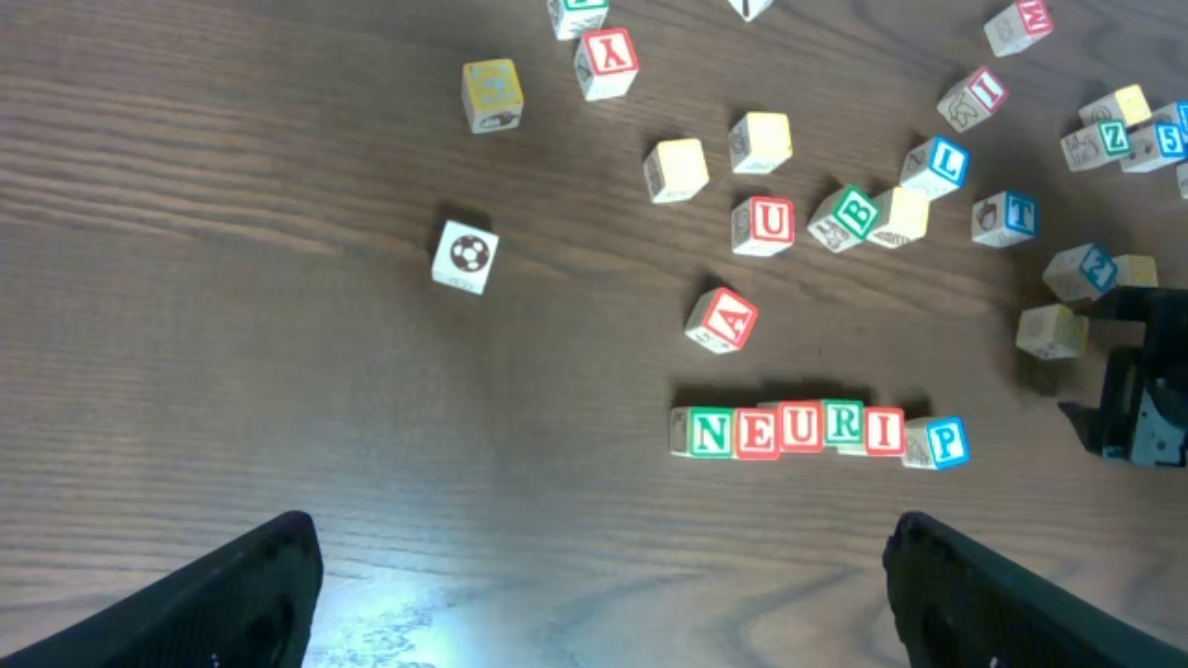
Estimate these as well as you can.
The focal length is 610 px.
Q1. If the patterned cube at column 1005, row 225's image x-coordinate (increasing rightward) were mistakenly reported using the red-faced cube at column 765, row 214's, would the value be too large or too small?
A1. too small

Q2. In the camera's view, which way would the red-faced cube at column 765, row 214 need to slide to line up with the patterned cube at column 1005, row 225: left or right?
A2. right

